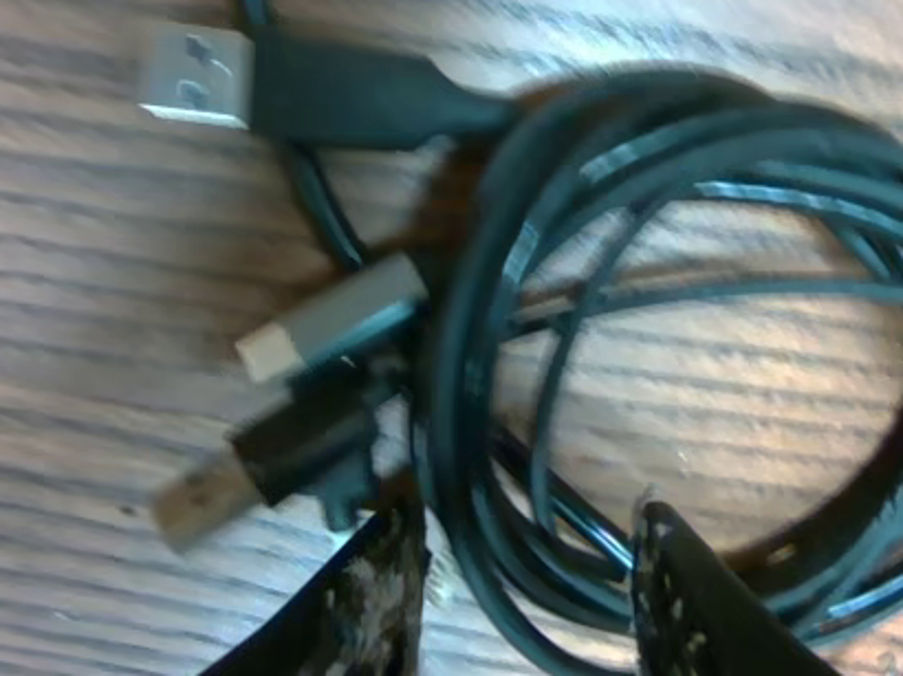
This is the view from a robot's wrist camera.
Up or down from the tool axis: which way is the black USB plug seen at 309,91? Up
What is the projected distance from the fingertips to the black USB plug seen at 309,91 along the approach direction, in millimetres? 34 mm
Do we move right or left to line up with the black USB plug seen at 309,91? Left
